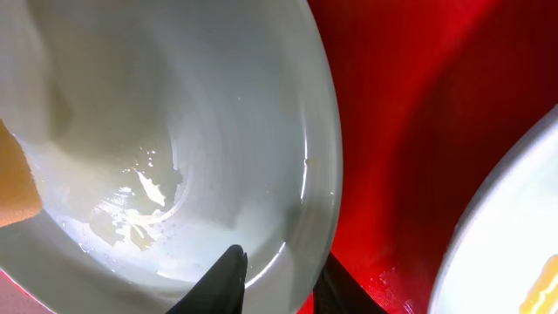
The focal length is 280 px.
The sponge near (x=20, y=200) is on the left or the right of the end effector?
left
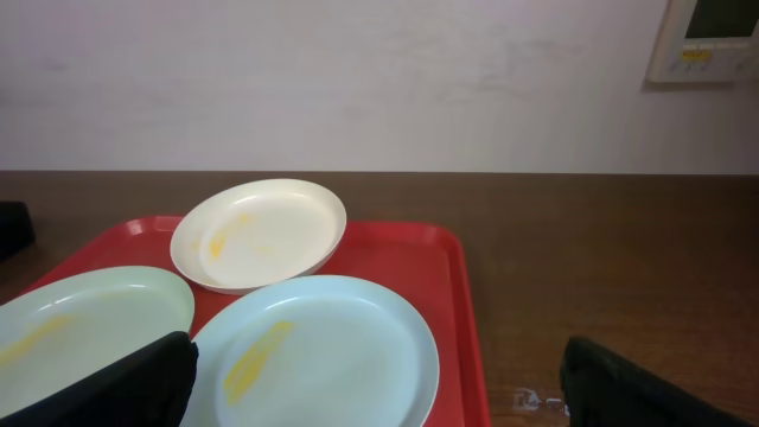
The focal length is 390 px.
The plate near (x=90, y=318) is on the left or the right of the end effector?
left
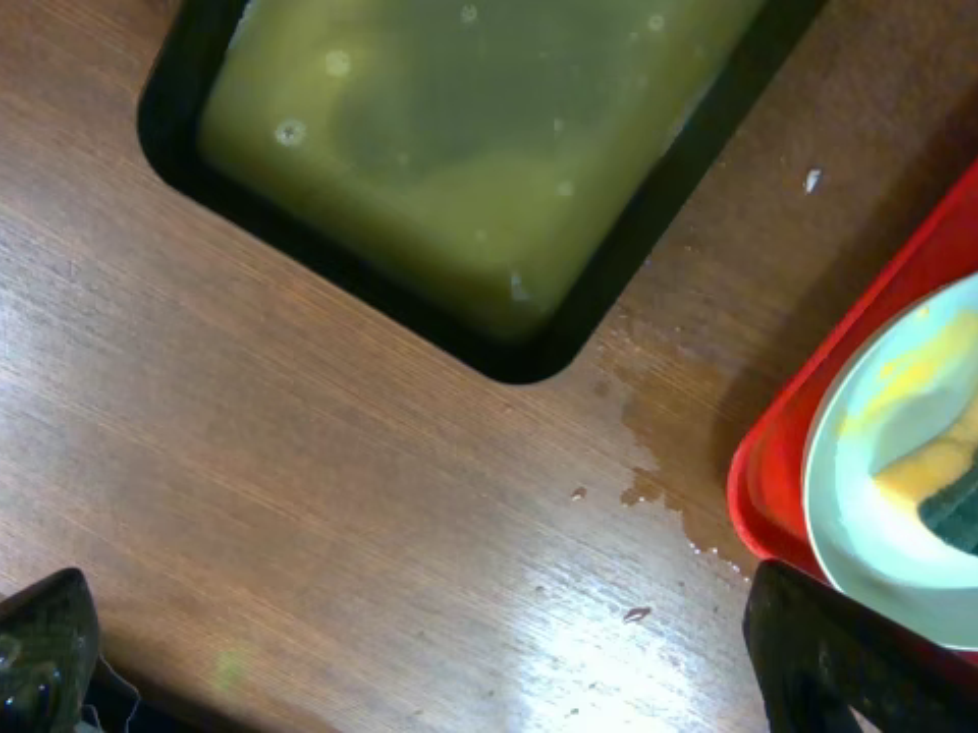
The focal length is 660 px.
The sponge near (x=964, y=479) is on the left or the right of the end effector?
right
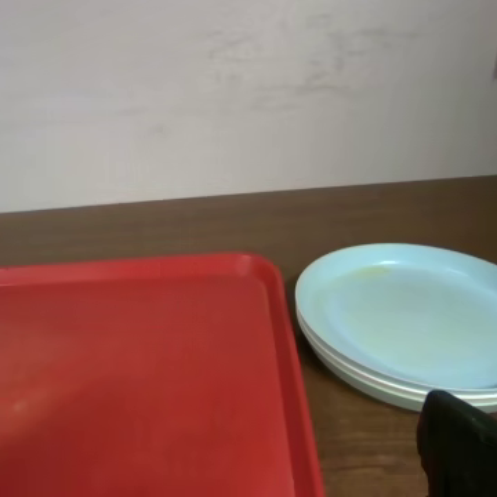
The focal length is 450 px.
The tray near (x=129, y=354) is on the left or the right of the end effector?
left
